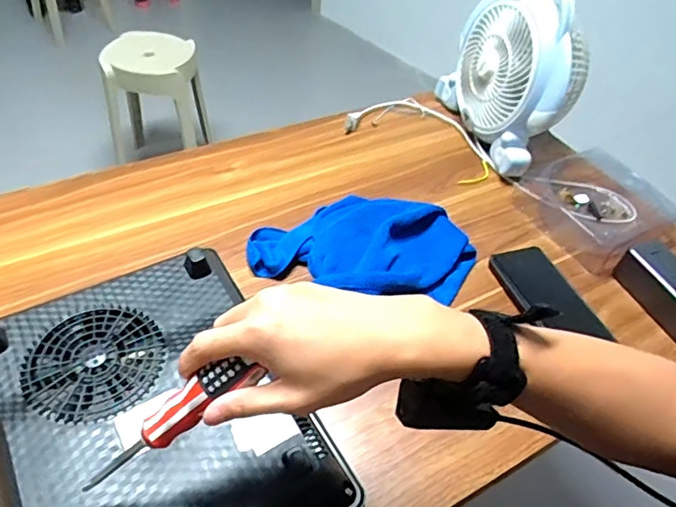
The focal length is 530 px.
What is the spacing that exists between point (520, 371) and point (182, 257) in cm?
39.4

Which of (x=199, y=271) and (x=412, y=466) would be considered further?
(x=199, y=271)

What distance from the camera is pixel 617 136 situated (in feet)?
2.61

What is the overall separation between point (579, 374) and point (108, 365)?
1.299 feet

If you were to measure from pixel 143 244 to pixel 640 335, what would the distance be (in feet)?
2.04

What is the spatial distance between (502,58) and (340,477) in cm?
65.5

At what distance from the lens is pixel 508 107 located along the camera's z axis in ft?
2.63

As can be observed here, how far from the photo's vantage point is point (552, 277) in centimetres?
65.3

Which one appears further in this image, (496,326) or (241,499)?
(241,499)

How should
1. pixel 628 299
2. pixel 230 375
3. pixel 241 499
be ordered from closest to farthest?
pixel 230 375 → pixel 241 499 → pixel 628 299

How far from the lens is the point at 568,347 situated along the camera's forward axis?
0.35m

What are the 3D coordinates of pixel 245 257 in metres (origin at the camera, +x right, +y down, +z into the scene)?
(-0.114, 0.004, 0.652)

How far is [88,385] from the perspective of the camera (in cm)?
47.1

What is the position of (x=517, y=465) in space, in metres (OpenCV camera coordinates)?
(0.171, 0.202, 0.505)

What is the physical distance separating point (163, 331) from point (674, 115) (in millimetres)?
636

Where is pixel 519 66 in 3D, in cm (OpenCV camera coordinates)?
(27.0, -27.8, 78.4)

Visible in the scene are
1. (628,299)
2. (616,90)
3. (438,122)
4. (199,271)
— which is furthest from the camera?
(438,122)

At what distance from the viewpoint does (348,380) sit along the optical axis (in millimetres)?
318

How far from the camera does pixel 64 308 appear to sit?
1.745ft

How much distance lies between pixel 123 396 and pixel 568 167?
733 millimetres

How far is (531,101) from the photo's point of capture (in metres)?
0.77

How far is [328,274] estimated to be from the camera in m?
0.58
